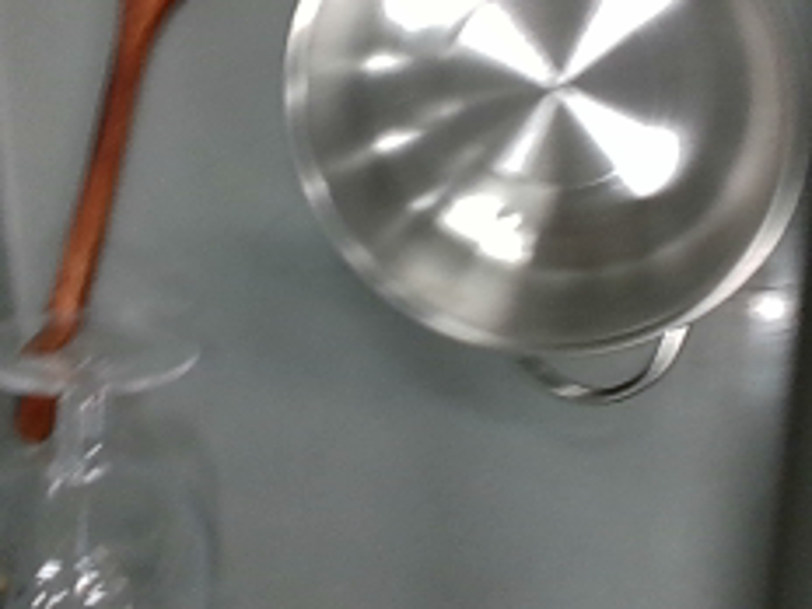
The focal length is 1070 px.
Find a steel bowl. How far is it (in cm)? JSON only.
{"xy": [547, 103], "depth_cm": 30.0}
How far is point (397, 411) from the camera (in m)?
0.34
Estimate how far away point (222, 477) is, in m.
0.37
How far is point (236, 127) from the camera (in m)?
0.33
